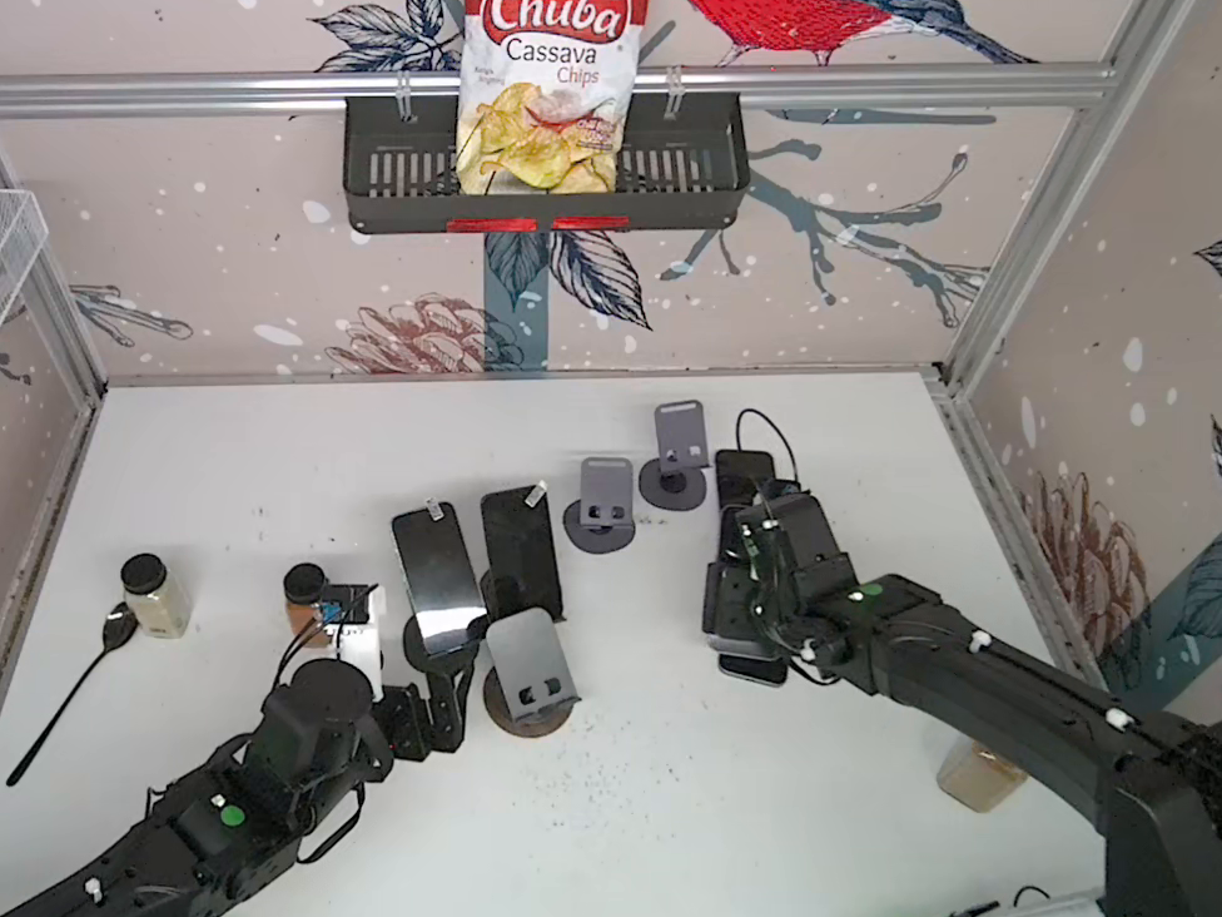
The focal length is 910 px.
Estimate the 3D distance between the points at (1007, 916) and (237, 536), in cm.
82.1
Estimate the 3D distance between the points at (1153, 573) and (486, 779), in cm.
70.9
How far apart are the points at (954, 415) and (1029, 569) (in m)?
0.236
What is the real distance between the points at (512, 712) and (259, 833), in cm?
33.2
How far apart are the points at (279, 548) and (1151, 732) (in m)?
0.831
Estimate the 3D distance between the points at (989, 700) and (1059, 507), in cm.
65.9
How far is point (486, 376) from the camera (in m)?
1.278
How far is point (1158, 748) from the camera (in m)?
0.469
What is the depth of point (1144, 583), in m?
0.933
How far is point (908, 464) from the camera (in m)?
1.147
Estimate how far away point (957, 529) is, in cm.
107.8
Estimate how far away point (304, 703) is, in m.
0.602
